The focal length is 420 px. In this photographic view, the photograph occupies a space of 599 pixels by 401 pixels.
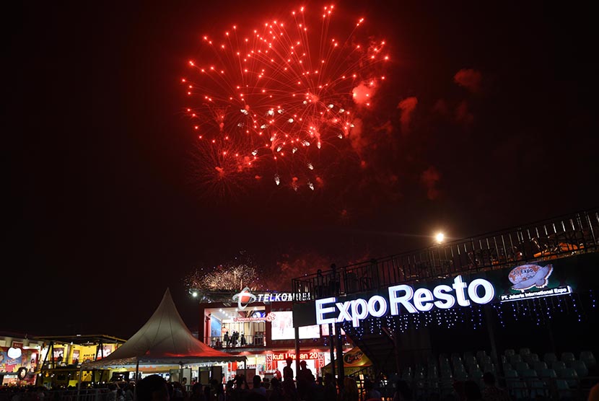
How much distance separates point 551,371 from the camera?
35.0 ft

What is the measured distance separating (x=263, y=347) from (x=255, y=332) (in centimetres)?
176

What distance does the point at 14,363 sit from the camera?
31109 millimetres

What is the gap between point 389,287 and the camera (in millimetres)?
13719

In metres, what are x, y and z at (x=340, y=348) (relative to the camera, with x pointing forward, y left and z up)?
(14.64, -1.42, -5.17)

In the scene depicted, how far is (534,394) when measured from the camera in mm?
10711

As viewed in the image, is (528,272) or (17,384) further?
(17,384)

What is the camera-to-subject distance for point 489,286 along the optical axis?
11.7m

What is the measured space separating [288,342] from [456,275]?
798 inches

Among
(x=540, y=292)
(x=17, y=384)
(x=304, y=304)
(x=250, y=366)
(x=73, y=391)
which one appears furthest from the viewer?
(x=250, y=366)

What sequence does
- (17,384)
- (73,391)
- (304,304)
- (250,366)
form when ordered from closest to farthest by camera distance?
(73,391), (304,304), (17,384), (250,366)

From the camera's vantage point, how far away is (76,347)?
36.7m

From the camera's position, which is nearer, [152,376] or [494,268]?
[152,376]

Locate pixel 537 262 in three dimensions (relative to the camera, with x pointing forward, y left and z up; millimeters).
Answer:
(11039, -6250, -1641)

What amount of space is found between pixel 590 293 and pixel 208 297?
26493 mm

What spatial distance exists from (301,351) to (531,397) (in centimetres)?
2252

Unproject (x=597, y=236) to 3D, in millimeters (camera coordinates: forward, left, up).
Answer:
(11750, -8328, -1020)

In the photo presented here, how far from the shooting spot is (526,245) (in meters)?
12.0

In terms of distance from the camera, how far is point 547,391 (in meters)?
10.3

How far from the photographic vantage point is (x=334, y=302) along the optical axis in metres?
15.0

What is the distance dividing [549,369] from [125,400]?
11.9m

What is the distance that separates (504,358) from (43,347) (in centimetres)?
3490

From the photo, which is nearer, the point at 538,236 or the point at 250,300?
the point at 538,236
